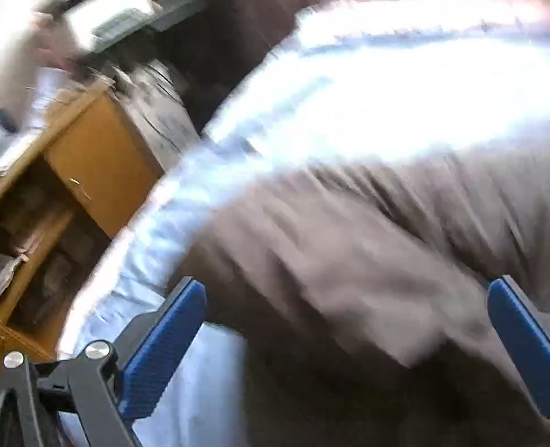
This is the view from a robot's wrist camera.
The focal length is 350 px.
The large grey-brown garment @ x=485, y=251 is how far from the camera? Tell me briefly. Close to 17.3 cm.
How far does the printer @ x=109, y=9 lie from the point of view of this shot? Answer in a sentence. It's 111.0 cm away.
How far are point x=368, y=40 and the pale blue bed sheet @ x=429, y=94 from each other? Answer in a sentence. I'd say 29.0 cm.
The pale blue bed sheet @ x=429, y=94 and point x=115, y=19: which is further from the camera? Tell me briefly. Farther: point x=115, y=19
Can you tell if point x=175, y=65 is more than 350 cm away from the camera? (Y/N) N
